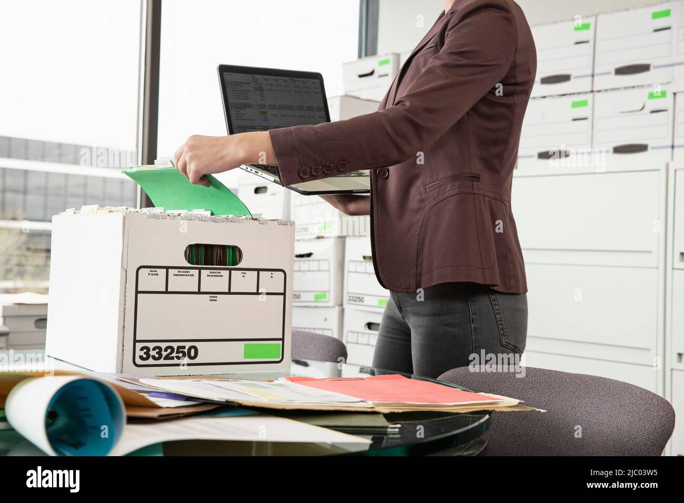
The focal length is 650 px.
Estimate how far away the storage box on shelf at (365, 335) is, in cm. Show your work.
Edge pixels: (362, 307), (362, 365)
True span: about 24.2 cm
Span in pixels = 365 - 307 = 58 px
Depth = focal length * true span / span in pixels = 650 * 24.2 / 58 = 271.2 cm
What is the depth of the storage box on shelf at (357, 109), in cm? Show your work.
Edge pixels: (329, 110), (379, 102)
True span: about 21.7 cm
Span in pixels = sqrt((379 - 329)^2 + (110 - 102)^2) = 51 px
Depth = focal length * true span / span in pixels = 650 * 21.7 / 51 = 276.6 cm
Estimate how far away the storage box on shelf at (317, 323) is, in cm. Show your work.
Edge pixels: (291, 321), (343, 323)
True span: about 22.7 cm
Span in pixels = sqrt((343 - 291)^2 + (323 - 321)^2) = 52 px
Depth = focal length * true span / span in pixels = 650 * 22.7 / 52 = 283.8 cm
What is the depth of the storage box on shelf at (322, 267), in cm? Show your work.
Edge pixels: (319, 238), (319, 306)
True span: about 29.8 cm
Span in pixels = 306 - 238 = 68 px
Depth = focal length * true span / span in pixels = 650 * 29.8 / 68 = 284.9 cm
